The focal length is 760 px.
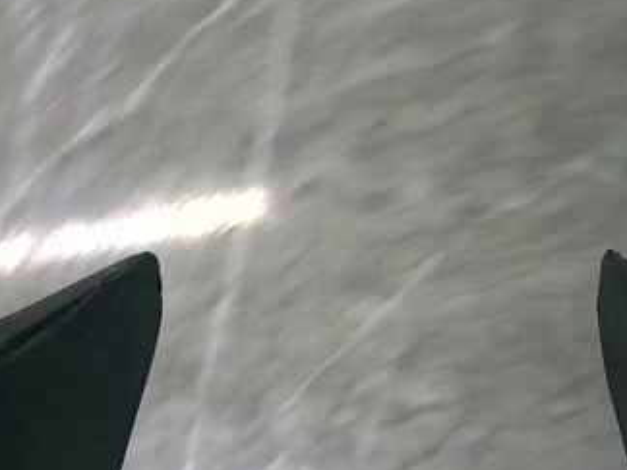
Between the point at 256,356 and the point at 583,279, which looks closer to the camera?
the point at 583,279

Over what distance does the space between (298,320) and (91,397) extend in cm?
20.6

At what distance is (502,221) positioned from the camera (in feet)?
1.04

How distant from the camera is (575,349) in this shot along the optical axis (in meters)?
0.31

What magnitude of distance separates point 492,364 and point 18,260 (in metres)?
0.21

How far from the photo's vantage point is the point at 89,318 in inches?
4.92

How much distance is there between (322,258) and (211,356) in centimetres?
6.3

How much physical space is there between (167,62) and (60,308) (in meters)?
0.24

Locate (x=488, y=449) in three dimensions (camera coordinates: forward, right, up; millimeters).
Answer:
(317, 73, -89)

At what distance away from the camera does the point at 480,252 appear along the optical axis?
0.32m

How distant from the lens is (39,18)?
0.35 meters

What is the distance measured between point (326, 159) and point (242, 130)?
3.9 cm

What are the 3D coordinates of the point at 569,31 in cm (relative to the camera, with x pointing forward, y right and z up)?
(31.4, 11.1, 8.8)

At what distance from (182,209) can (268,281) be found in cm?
4.9

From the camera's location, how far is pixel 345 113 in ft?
1.08

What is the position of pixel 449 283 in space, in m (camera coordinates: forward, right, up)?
(0.321, 0.058, -0.020)

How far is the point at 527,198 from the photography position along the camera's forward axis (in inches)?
12.45

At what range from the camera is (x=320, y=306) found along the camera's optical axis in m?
0.33

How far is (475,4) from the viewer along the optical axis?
0.32m
